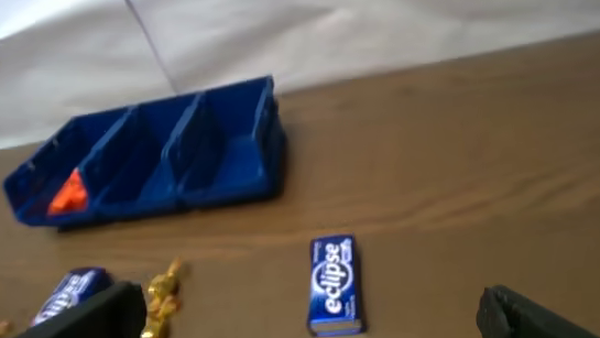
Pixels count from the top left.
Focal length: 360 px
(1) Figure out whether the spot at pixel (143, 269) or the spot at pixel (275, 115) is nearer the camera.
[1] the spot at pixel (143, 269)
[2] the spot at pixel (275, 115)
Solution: [1]
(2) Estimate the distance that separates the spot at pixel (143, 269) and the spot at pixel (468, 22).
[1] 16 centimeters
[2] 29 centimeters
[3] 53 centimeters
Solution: [3]
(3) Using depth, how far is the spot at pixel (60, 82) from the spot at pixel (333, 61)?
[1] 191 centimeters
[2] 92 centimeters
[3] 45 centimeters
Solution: [3]
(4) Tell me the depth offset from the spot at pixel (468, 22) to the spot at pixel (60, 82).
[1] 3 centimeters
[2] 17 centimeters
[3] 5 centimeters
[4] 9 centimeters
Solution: [4]
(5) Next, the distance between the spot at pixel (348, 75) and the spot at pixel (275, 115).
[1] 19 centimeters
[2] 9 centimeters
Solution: [1]
